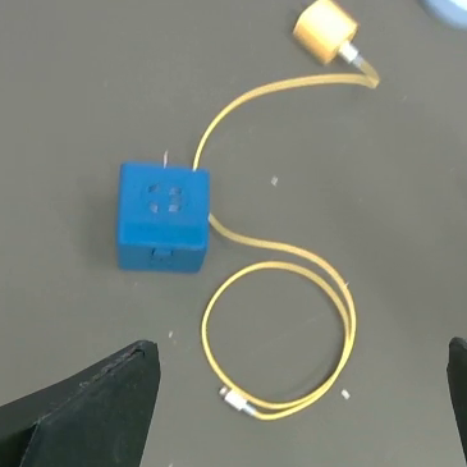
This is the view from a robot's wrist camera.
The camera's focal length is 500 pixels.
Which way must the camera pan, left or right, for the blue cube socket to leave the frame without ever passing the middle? right
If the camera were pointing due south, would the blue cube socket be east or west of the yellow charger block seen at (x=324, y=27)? east
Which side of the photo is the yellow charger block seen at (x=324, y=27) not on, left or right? left
